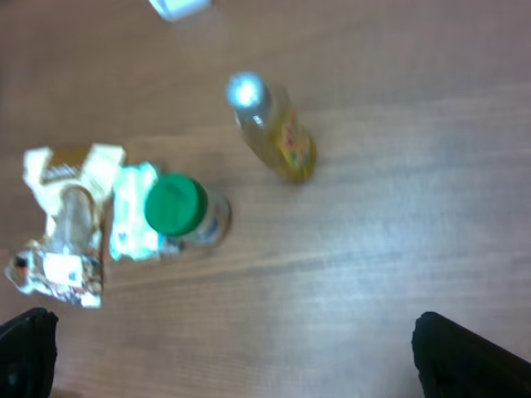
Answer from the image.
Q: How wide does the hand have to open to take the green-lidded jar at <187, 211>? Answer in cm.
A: About 5.9 cm
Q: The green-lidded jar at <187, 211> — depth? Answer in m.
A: About 0.361 m
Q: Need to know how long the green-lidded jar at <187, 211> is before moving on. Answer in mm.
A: About 99 mm
